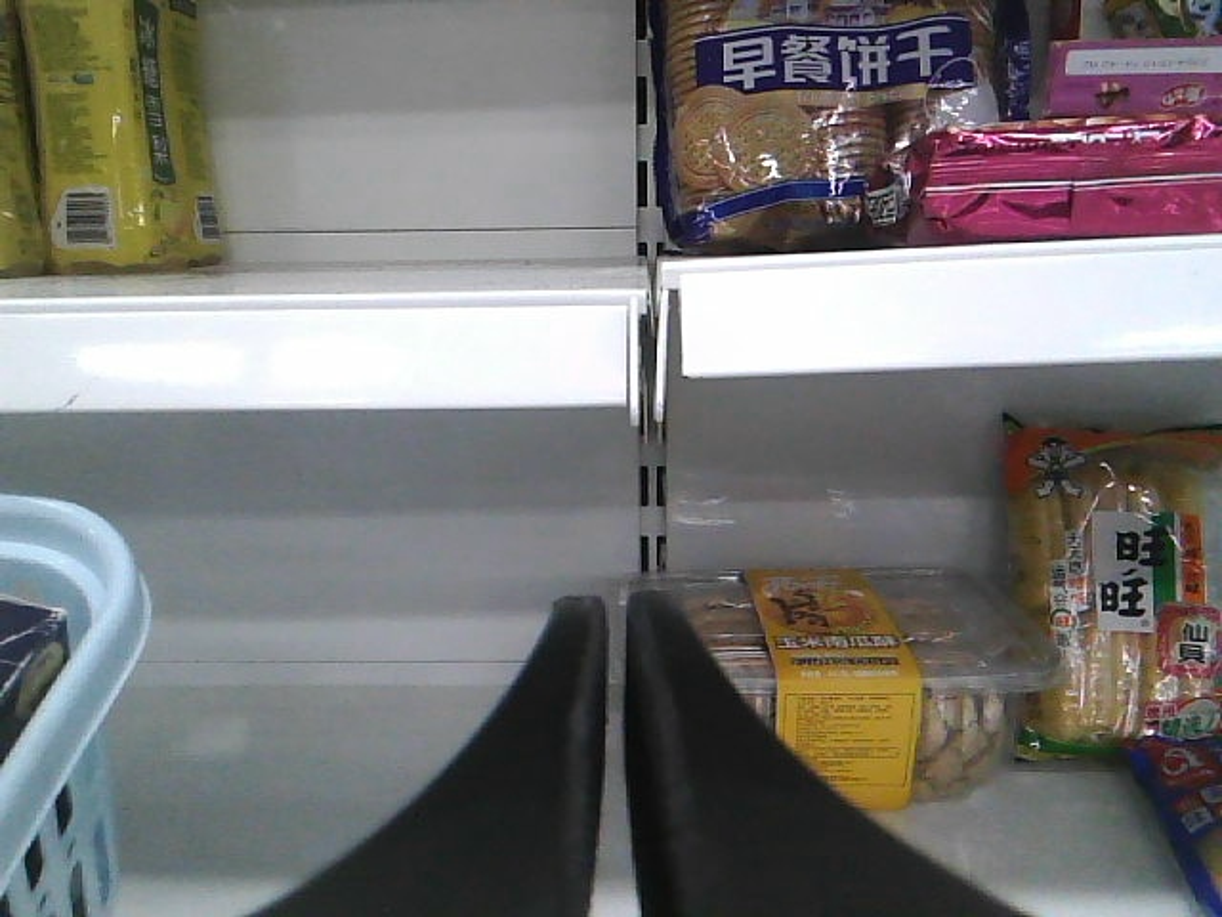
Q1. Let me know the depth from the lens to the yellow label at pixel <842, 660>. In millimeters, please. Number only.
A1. 481

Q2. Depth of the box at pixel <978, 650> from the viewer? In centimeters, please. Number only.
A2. 49.8

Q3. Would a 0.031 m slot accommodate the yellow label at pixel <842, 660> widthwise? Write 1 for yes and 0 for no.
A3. 0

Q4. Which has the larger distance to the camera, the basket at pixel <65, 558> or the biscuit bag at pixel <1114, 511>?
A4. biscuit bag

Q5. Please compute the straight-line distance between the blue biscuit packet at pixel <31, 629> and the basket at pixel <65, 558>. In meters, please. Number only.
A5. 0.044

